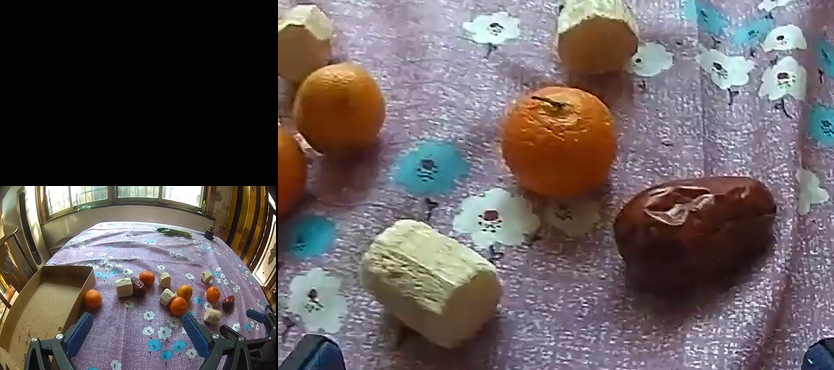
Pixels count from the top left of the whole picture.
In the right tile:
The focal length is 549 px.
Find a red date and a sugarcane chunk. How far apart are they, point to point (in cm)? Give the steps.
Red date: at (694, 228), depth ≈ 14.3 cm
Sugarcane chunk: at (432, 295), depth ≈ 13.1 cm
Offset across the image ≈ 6.9 cm
Depth offset = 14.3 - 13.1 = 1.2 cm
Straight-line distance = √(offset across the image² + depth offset²) = √(6.9² + 1.2²) = 7.0 cm
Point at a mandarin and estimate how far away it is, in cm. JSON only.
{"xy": [557, 141], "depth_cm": 16.2}
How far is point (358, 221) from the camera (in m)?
0.171
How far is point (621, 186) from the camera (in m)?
0.183
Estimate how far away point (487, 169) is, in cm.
18.6
